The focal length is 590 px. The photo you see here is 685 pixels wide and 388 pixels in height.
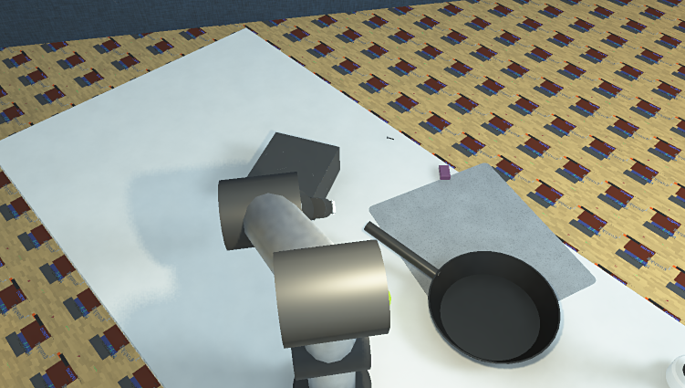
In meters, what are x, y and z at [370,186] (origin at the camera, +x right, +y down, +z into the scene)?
(0.065, -0.017, 1.339)

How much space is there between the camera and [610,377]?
40.14 inches

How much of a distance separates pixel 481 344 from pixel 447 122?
1768 millimetres

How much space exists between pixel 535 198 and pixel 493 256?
52.33 inches

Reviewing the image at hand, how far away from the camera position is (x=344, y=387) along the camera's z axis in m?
0.916

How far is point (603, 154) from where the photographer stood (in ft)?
8.362

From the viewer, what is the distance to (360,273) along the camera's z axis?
0.584 meters

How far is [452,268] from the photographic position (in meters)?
1.145

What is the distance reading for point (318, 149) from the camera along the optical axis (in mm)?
1318

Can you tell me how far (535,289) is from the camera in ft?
3.670

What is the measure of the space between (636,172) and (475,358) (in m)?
1.831

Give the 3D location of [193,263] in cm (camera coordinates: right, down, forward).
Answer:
(-30.3, 14.1, 120.3)

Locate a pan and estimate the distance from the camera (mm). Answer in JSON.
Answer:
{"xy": [487, 303], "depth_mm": 1120}

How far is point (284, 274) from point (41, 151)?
3.614 feet

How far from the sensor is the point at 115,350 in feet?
6.439

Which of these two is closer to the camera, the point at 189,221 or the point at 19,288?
the point at 189,221

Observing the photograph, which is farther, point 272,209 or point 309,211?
point 309,211
